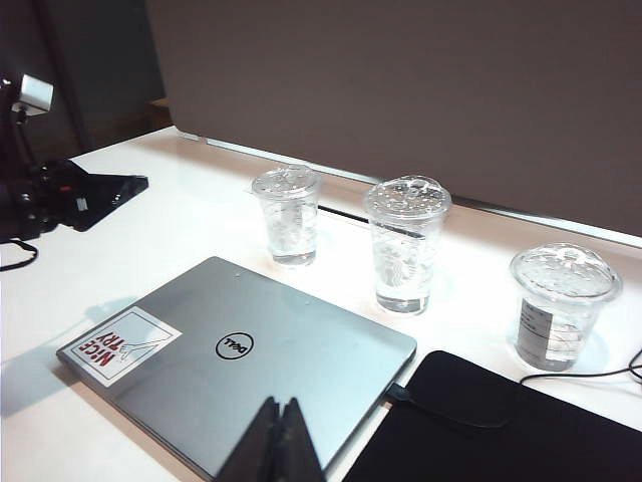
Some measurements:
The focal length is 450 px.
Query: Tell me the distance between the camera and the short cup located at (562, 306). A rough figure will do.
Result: 41 centimetres
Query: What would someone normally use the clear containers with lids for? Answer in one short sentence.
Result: They are normally used for holding cold drinks.
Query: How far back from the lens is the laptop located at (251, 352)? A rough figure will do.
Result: 48 centimetres
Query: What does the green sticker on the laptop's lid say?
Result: The sticker isn't green; it is white with red lettering that reads "NICE TRY".
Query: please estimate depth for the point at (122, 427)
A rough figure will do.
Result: 43 centimetres
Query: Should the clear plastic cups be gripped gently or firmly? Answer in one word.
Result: Gently
